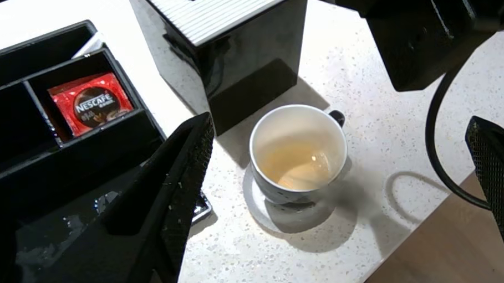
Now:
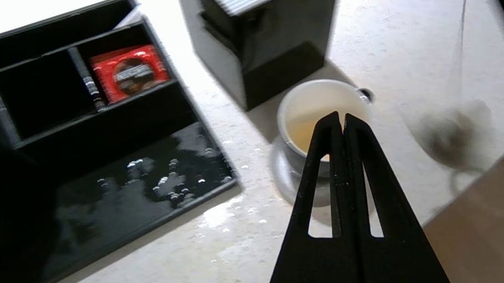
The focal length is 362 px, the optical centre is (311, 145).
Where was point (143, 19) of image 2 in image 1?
[103, 47]
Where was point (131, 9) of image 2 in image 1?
[90, 36]
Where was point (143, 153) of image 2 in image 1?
[110, 187]
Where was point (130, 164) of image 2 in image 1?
[96, 200]
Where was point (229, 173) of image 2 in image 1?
[203, 203]
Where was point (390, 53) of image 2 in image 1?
[361, 68]
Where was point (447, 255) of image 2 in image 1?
[429, 256]
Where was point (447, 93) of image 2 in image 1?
[419, 106]
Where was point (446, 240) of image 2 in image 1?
[428, 241]
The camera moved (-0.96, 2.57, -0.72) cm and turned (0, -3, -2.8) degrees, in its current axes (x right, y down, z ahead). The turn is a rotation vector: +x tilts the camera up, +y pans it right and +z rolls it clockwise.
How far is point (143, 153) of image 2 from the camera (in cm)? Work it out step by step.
In image 1: (110, 187)
Lens distortion: small
With the camera's turn undone = (110, 187) rotated by (0, 3, 2.8) degrees = (132, 177)
Disparity in y = 177 - 153 = 24 px
Pixels from centre = 177 - 145 = 32 px
Depth = (focal length · move down - pixels from centre · move ahead) / disparity = (362 · 2.57 - 32 · (-0.72)) / 24 = (930.34 - (-23.04)) / 24 = 953.38 / 24 = 39.7 cm
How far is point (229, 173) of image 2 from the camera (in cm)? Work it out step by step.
In image 1: (203, 203)
Lens distortion: small
With the camera's turn undone = (203, 203) rotated by (0, 3, 2.8) degrees = (221, 197)
Disparity in y = 197 - 173 = 24 px
Pixels from centre = 197 - 145 = 52 px
Depth = (focal length · move down - pixels from centre · move ahead) / disparity = (362 · 2.57 - 52 · (-0.72)) / 24 = (930.34 - (-37.44)) / 24 = 967.78 / 24 = 40.3 cm
